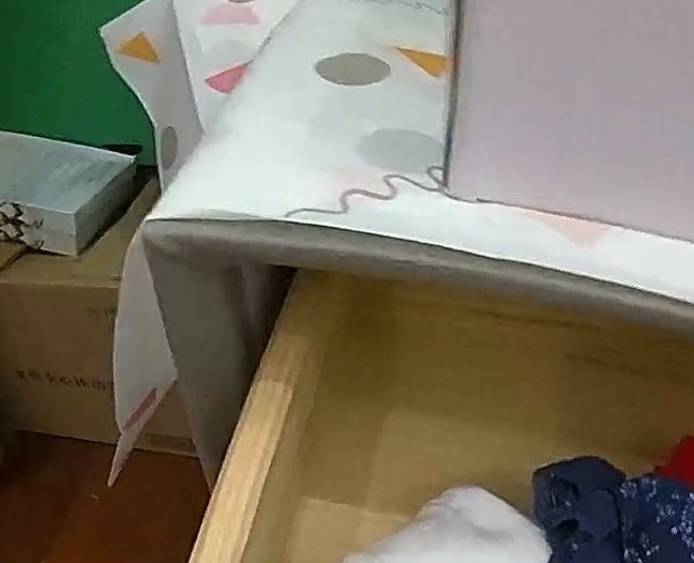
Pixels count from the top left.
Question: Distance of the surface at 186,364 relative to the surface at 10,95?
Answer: about 0.539 metres

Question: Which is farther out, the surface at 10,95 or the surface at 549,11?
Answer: the surface at 10,95

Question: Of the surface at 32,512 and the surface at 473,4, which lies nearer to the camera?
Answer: the surface at 473,4

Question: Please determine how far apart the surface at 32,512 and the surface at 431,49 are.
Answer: about 0.582 metres

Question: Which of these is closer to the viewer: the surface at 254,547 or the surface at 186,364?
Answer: the surface at 254,547

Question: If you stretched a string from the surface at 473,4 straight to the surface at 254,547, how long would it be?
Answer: about 0.176 metres

